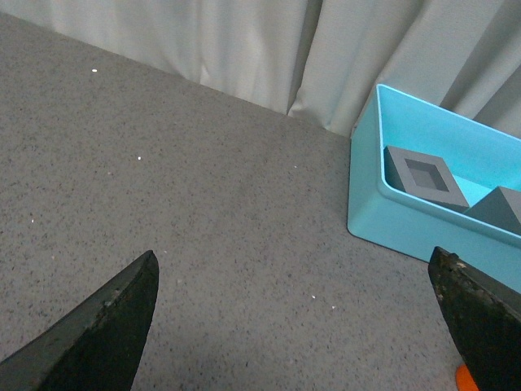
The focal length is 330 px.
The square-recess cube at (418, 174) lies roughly 39 cm from the fingertips.
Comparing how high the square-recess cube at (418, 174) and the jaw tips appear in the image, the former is higher.
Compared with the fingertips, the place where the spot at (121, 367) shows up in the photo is lower.
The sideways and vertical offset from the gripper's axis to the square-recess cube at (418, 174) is 20 cm right and 12 cm down.
